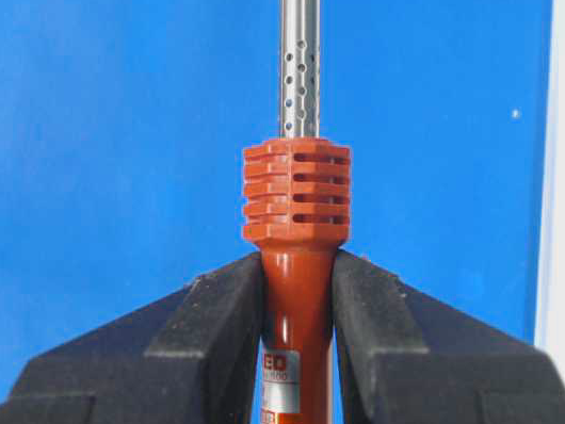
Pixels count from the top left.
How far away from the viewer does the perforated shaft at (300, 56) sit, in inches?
It's about 6.1 in away.

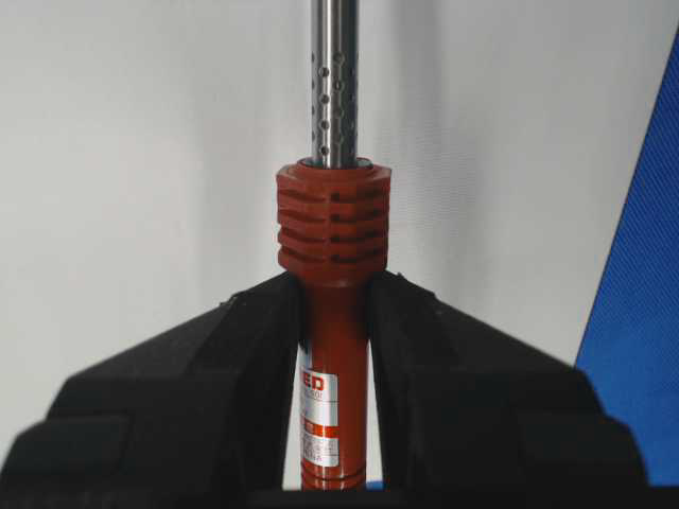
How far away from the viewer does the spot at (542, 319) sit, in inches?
It's about 10.8 in away.

